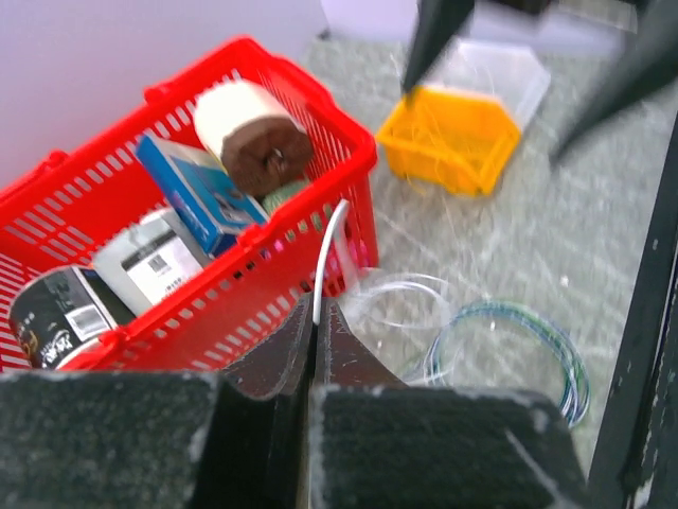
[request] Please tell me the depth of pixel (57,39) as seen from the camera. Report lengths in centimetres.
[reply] 53 cm
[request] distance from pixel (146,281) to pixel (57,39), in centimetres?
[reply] 37 cm
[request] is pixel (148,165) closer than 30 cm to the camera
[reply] No
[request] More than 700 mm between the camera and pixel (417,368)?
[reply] No
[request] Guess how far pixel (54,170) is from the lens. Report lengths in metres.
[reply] 0.53 m
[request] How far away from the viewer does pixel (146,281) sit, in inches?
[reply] 16 in
